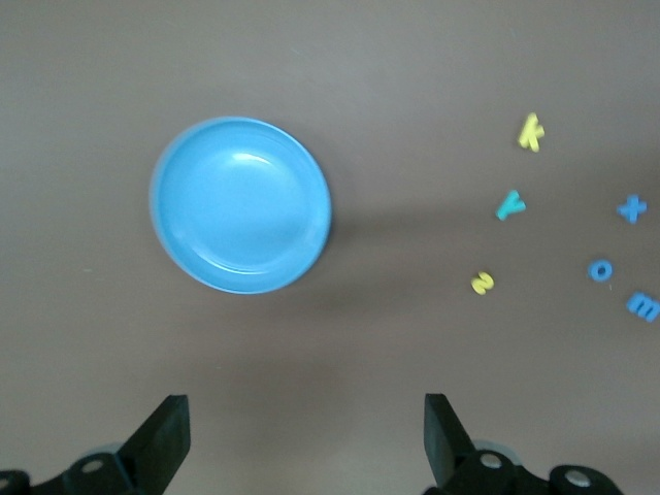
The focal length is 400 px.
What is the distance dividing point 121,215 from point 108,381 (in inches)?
9.01

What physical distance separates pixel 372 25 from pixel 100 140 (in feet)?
1.076

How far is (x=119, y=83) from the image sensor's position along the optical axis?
0.435 metres

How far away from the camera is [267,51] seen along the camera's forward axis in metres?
0.426

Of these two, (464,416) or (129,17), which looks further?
(464,416)

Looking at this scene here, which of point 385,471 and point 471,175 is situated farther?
point 385,471

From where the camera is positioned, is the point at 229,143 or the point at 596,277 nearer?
the point at 229,143

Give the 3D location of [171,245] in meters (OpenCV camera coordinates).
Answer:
(-0.186, -0.007, 0.458)

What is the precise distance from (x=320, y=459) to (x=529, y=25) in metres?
0.593

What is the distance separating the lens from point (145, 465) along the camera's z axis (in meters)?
0.116

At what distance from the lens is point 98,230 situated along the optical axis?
0.477m

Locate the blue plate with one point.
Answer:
[240, 204]

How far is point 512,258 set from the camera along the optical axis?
0.483m

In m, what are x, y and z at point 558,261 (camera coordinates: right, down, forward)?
(0.274, 0.011, 0.483)

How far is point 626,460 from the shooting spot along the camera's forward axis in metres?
0.556

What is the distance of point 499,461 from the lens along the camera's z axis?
0.102 m

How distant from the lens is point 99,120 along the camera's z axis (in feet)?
1.460

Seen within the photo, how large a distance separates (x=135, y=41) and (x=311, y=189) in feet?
0.803
